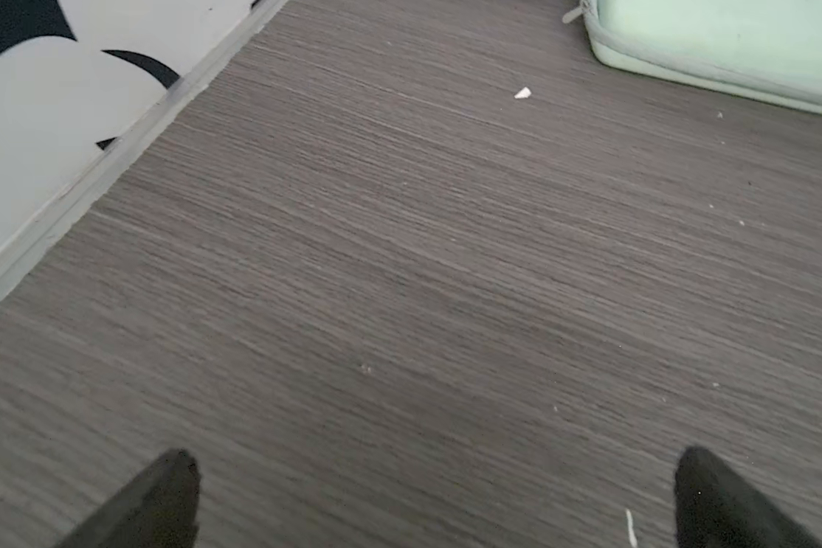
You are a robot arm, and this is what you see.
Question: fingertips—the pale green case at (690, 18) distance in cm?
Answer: 27.5

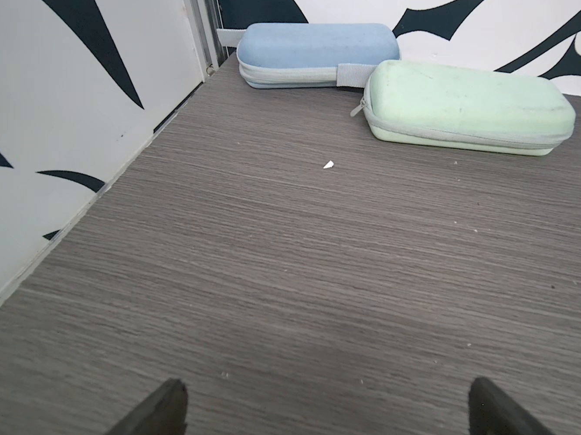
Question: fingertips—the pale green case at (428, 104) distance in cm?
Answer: 23.8

